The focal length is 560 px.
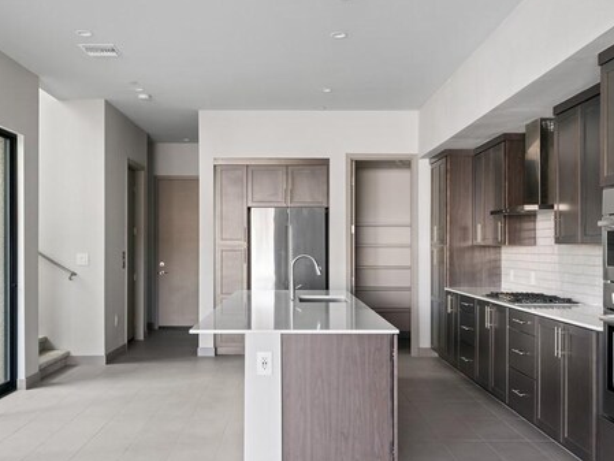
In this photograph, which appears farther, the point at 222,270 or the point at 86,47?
the point at 222,270

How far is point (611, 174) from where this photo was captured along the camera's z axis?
9.92ft

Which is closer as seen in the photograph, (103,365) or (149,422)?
(149,422)

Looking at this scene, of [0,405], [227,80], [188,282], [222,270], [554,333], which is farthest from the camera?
[188,282]

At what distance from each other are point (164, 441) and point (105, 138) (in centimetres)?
388

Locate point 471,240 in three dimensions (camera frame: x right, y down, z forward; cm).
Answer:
(175, 11, 600)

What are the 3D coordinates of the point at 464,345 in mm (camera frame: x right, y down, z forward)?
(1525, 1118, 5412)

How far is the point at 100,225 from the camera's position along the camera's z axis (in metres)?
6.27

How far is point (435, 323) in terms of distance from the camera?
6.46 metres

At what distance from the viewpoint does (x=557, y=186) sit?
168 inches

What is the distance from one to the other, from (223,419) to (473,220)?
11.1ft

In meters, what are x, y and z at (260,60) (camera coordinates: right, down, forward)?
(-0.41, -1.47, 4.93)

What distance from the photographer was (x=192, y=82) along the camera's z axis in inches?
220

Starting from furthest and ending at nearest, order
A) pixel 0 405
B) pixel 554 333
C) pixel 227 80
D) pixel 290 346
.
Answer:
pixel 227 80, pixel 0 405, pixel 554 333, pixel 290 346

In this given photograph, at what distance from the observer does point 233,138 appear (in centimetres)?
678

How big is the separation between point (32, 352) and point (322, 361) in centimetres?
355

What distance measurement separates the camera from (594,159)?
12.2 ft

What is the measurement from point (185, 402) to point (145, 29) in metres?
2.97

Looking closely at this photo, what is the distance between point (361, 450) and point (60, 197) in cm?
485

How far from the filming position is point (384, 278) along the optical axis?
7.69 m

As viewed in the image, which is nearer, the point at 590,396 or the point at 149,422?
the point at 590,396

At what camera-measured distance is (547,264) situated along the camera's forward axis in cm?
494

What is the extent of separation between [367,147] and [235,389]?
3326mm
